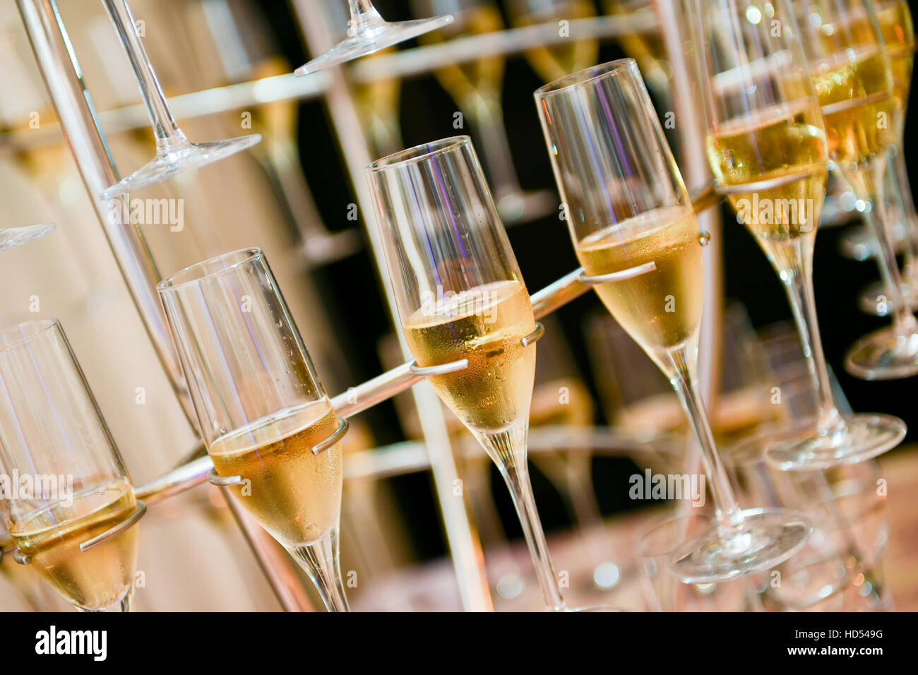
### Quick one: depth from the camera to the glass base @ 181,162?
60.5 cm

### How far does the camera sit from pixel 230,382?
56.6 cm

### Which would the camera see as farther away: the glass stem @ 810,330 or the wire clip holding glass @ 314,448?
the glass stem

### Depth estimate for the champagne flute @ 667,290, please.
60.0 cm

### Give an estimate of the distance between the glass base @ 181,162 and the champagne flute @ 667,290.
20.5 cm

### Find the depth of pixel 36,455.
57.9 cm

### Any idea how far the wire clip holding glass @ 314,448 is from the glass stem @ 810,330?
24.1 cm

